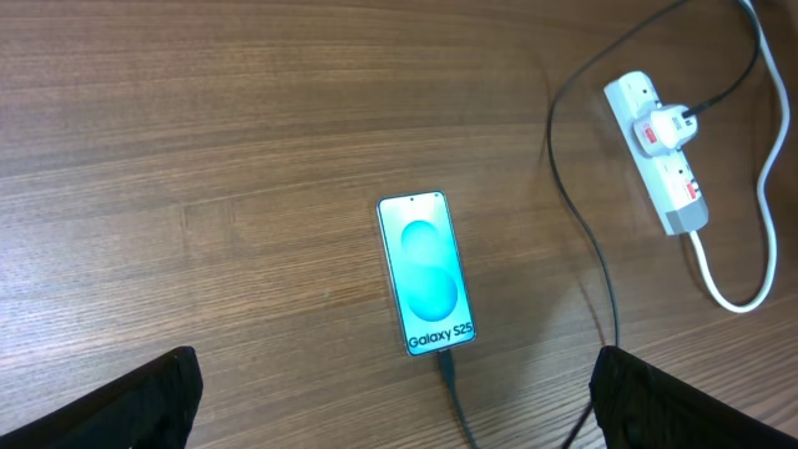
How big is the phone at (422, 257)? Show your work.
Real span ≈ 14.5 cm
Edge pixels: (408, 194), (442, 348)
Apparent span = √((442 − 408)² + (348 − 194)²) = 158 px
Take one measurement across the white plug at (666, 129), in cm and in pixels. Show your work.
Real span ≈ 5.1 cm
Edge pixels: (656, 109), (676, 149)
Apparent span = √((676 − 656)² + (149 − 109)²) = 45 px
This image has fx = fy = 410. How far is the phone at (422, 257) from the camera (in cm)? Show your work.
Depth = focal length × real span ÷ apparent span = 410 × 14.5 ÷ 158 = 37.6 cm
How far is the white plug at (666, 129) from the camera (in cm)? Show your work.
Depth = focal length × real span ÷ apparent span = 410 × 5.1 ÷ 45 = 46.5 cm
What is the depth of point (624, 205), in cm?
48.3
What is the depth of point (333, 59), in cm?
40.0
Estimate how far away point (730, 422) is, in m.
0.061
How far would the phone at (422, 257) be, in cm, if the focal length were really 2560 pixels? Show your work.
Depth = focal length × real span ÷ apparent span = 2560 × 14.5 ÷ 158 = 234.9 cm
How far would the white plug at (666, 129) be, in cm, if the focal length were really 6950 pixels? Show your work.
Depth = focal length × real span ÷ apparent span = 6950 × 5.1 ÷ 45 = 787.7 cm
